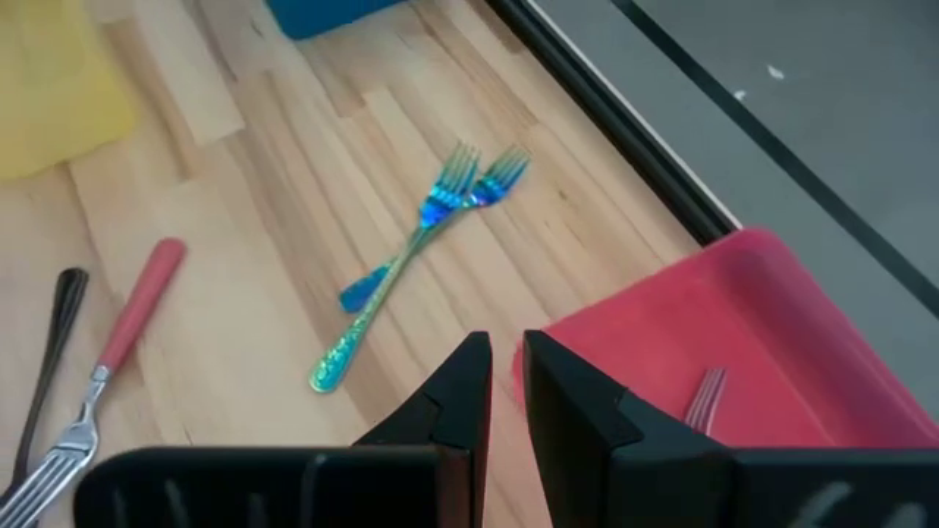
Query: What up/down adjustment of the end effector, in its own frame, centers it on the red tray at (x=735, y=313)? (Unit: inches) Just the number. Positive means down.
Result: 3.7
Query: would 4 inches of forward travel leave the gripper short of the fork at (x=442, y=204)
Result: yes
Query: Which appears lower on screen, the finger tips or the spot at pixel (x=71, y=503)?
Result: the spot at pixel (x=71, y=503)
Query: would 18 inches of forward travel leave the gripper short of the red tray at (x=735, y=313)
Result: no
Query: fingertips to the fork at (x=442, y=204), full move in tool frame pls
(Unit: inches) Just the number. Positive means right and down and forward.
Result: (-1.1, 1.1, 10.2)
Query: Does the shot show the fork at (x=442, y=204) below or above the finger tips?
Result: above
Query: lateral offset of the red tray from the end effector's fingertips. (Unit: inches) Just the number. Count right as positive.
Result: 7.1
